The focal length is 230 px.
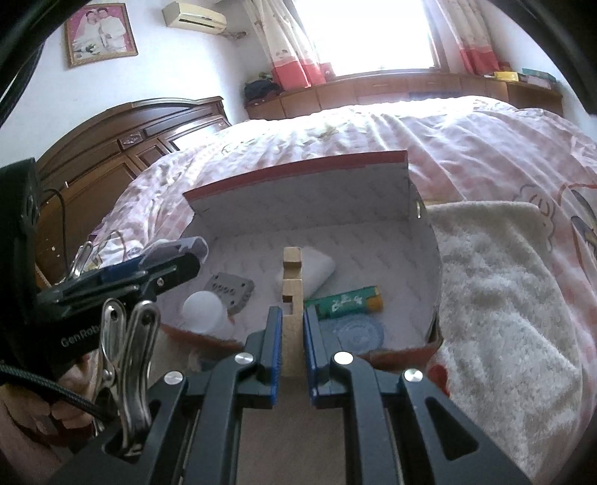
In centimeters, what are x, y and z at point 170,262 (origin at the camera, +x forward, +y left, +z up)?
(13.4, 7.7, -0.4)

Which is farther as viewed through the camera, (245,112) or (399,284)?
(245,112)

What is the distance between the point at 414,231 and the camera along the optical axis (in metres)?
0.204

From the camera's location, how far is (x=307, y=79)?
1871 mm

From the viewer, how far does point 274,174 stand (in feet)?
0.750

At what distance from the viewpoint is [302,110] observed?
1.972 meters

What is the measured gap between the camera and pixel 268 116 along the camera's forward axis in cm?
210.0

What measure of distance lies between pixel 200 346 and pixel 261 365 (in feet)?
0.501

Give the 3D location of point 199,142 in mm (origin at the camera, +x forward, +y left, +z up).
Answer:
(896, 404, 513)

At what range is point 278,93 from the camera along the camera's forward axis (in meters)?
1.946

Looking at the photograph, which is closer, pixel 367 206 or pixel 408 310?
pixel 408 310

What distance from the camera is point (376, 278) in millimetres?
199

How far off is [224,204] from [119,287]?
0.652 feet

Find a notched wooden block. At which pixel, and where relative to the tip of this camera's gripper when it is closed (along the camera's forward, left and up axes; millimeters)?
(292, 284), offset (-4, -1, 21)

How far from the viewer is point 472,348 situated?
123 millimetres

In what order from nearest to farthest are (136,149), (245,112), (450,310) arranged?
(450,310)
(136,149)
(245,112)

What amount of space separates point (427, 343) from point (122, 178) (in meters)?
1.243

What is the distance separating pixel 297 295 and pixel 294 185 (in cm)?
14.8
